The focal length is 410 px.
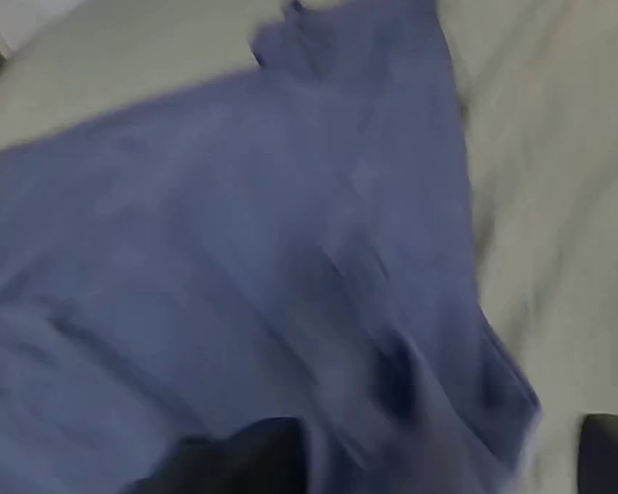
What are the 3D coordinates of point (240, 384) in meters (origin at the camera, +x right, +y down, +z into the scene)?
(-0.039, 0.072, 0.217)

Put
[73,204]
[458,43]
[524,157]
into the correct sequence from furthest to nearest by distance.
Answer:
[73,204] > [458,43] > [524,157]

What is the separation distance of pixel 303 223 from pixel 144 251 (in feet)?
0.41

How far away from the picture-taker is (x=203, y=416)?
22.3 centimetres

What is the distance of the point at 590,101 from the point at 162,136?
0.33 m

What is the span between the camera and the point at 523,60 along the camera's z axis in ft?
0.84

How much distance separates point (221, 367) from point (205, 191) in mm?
132

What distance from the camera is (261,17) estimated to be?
41.8cm

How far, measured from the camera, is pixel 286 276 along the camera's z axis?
248 mm

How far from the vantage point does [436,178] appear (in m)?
0.24

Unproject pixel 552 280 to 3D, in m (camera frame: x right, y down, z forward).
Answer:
(0.115, 0.017, 0.173)

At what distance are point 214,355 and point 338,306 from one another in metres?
0.08

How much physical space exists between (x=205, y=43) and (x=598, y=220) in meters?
0.42

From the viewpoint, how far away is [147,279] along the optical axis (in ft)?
0.92

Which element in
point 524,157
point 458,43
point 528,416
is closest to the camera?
point 528,416

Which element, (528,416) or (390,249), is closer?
(528,416)

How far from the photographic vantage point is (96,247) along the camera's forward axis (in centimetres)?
32.3

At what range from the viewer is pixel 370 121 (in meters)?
0.27

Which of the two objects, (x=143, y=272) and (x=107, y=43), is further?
(x=107, y=43)

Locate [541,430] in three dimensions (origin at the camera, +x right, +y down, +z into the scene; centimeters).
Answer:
(9.3, 8.0, 14.4)

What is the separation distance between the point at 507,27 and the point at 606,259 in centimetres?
22.8

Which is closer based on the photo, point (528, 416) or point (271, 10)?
point (528, 416)

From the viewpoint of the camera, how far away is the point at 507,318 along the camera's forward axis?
0.569 feet
